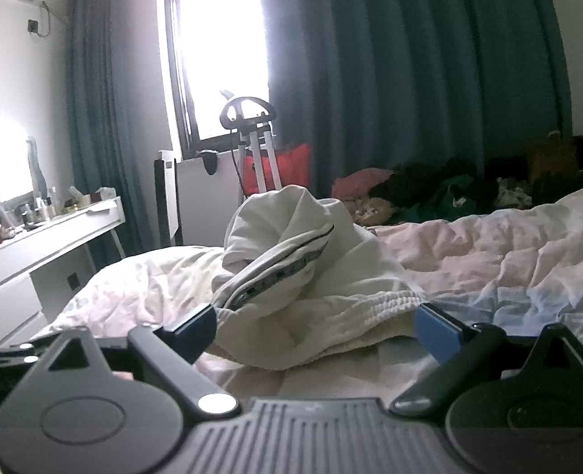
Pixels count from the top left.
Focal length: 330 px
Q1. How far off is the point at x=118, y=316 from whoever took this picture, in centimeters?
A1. 52.3

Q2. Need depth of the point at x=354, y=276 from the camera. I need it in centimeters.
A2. 45.9

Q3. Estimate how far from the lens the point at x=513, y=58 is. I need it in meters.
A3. 1.213

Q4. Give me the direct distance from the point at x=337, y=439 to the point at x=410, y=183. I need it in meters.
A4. 1.436

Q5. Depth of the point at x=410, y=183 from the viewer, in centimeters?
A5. 137.0

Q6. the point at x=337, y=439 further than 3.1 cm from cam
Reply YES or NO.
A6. YES

